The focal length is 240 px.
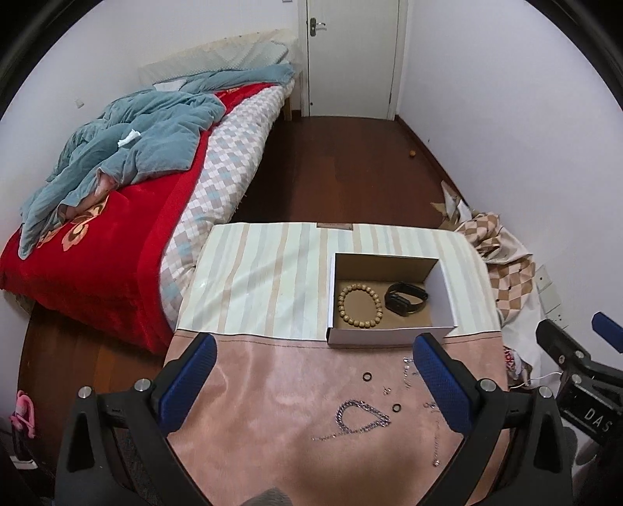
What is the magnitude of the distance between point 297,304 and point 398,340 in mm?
168

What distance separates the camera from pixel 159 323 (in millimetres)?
406

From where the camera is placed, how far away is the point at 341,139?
170.1cm

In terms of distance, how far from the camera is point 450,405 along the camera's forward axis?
68 millimetres

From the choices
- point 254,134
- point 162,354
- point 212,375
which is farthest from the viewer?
point 254,134

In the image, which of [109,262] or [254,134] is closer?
[109,262]

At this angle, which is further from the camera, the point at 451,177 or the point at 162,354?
the point at 451,177

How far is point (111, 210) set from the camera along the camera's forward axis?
18.36 inches

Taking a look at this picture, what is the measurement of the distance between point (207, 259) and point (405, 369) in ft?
1.33

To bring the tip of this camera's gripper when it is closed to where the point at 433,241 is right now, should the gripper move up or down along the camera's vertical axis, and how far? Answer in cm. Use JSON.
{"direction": "up", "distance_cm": 8.4}

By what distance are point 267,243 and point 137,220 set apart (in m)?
0.32

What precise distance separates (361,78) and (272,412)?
2.44 metres

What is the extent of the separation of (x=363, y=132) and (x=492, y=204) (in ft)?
4.25

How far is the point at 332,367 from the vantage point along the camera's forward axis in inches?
12.74

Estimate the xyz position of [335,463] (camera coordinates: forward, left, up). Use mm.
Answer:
(238, -30, -268)

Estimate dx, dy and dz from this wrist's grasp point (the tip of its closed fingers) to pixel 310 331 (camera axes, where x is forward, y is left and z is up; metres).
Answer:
(0.227, 0.005, -0.068)

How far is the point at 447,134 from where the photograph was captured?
1.22 meters

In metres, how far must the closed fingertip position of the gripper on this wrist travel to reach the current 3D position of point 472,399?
0.09

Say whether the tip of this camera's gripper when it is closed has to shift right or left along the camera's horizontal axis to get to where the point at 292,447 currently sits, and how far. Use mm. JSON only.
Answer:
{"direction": "left", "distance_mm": 29}

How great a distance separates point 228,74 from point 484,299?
2.09 metres

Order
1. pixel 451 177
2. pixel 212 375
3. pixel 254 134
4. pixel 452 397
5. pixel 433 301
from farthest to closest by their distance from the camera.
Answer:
pixel 451 177
pixel 254 134
pixel 433 301
pixel 212 375
pixel 452 397

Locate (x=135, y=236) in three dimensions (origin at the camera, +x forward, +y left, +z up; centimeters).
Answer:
(40.2, 37.7, 6.1)

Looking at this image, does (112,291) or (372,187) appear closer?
(112,291)

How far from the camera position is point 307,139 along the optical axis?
169.1cm

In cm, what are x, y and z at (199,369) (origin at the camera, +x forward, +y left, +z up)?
(8.9, 5.0, -4.6)

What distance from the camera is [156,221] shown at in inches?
16.69

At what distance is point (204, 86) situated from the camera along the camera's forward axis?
1310 millimetres
